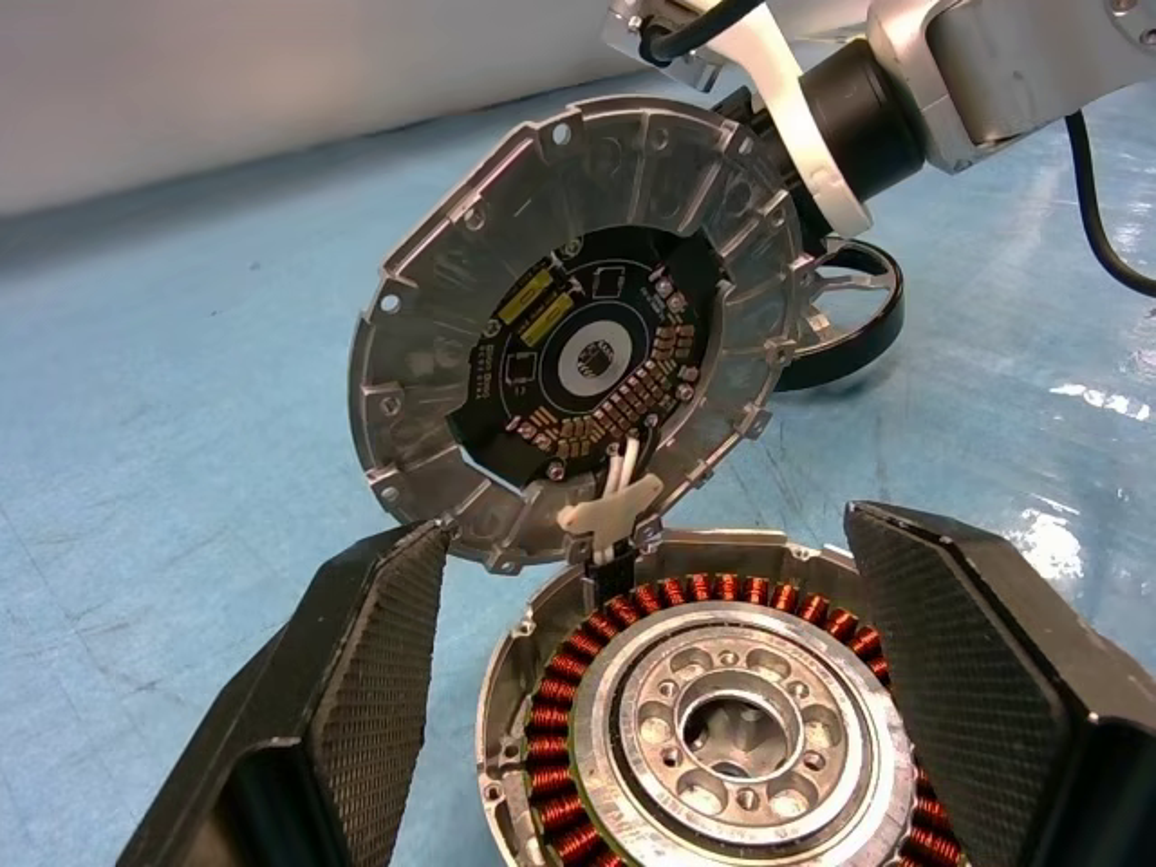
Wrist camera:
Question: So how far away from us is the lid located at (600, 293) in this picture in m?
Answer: Approximately 0.123 m

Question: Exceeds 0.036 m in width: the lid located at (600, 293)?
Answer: Yes

